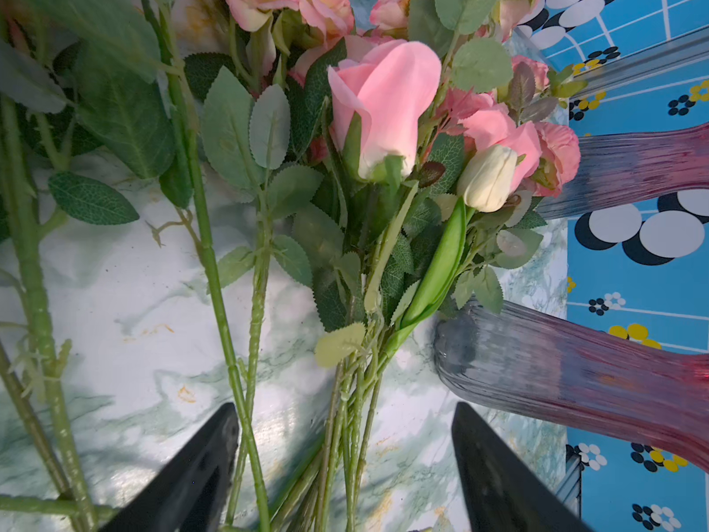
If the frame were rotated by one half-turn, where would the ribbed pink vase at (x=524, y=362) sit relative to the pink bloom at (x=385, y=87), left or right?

left

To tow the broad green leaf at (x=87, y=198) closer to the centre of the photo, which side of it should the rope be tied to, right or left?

right

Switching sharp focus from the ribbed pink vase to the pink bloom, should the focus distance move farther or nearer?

nearer

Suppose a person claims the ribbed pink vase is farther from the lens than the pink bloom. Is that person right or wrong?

right

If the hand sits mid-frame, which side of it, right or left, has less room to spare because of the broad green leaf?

left

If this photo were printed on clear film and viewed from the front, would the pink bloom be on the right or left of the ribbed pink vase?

left

